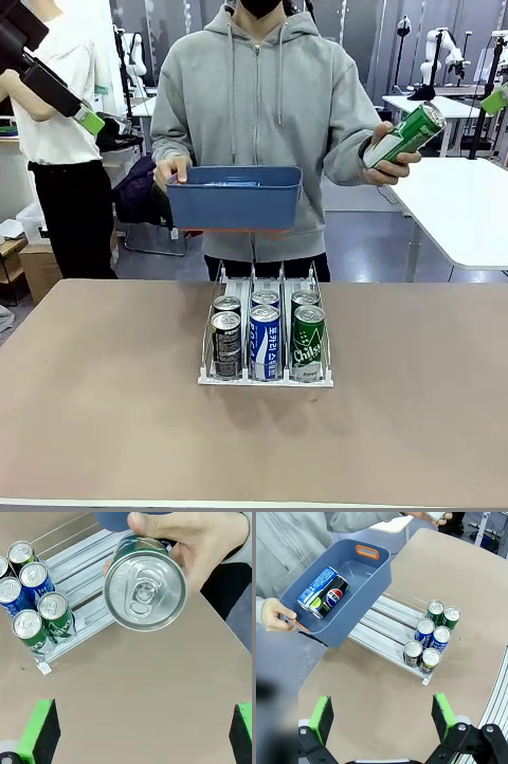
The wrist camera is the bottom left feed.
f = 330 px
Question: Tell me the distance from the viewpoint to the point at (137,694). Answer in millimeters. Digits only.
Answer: 635

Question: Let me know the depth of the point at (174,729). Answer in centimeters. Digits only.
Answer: 61.5

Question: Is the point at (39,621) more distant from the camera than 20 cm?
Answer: yes

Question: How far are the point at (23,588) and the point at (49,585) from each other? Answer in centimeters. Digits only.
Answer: 5.0

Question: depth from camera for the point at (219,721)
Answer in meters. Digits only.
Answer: 0.621

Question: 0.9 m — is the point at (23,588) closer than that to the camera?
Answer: yes

